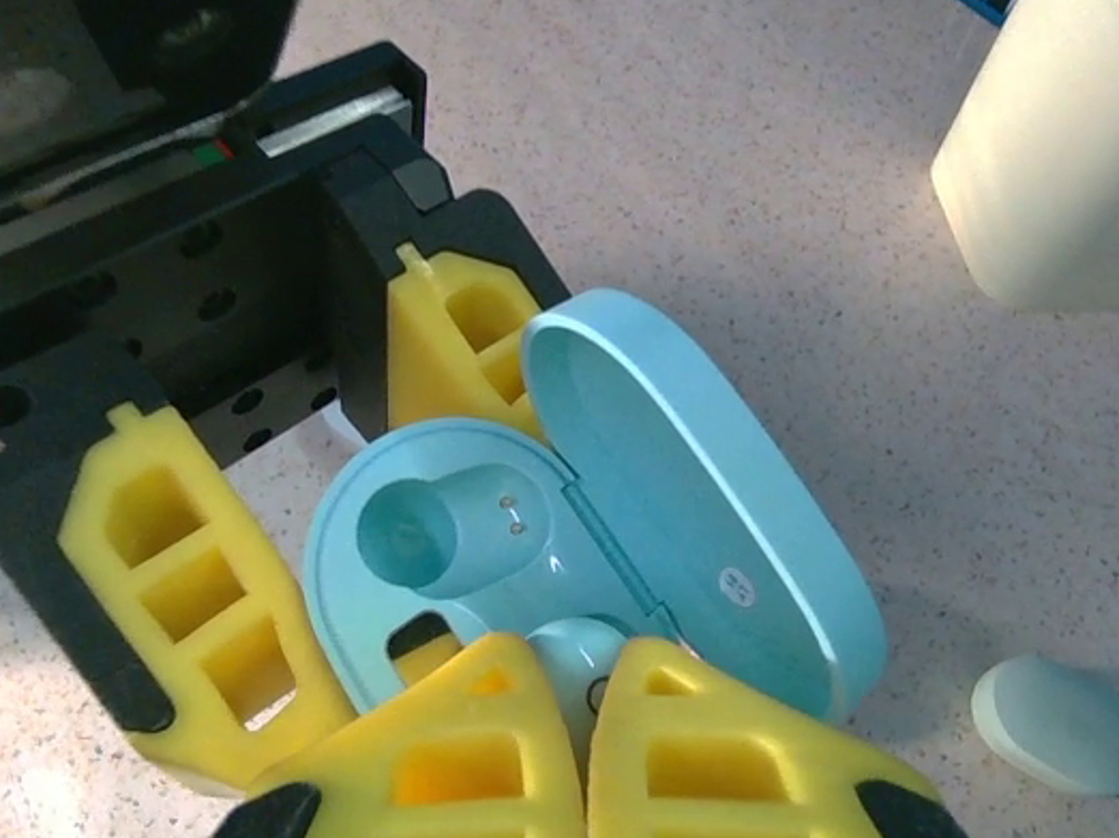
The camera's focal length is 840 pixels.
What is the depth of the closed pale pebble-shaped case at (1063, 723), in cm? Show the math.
True size ~ 4.5 cm
Endpoints: (1046, 783), (1079, 669)
Size in the image = sqrt((1079 - 1046)**2 + (783 - 669)**2) = 119 px
Depth = focal length * true size / size in the image = 840 * 4.5 / 119 = 31.8 cm
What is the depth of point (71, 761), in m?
0.31
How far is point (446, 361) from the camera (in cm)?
12.5
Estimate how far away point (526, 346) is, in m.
0.11
